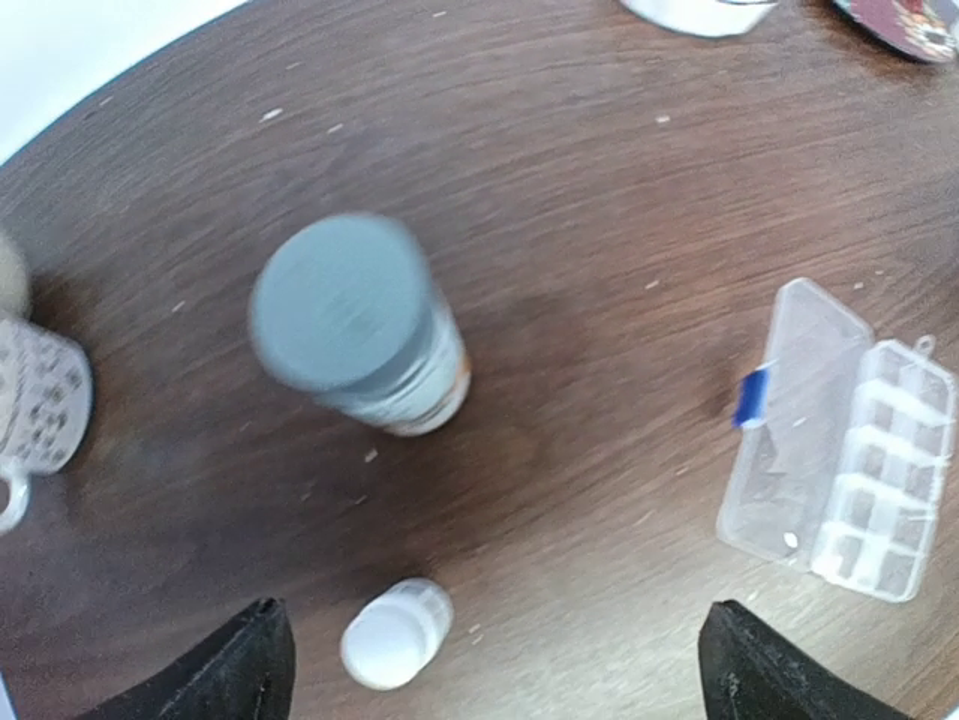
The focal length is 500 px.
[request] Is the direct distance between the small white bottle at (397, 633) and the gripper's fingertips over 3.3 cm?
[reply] yep
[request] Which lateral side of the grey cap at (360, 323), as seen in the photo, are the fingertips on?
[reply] right
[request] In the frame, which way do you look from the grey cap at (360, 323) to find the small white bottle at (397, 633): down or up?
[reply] down
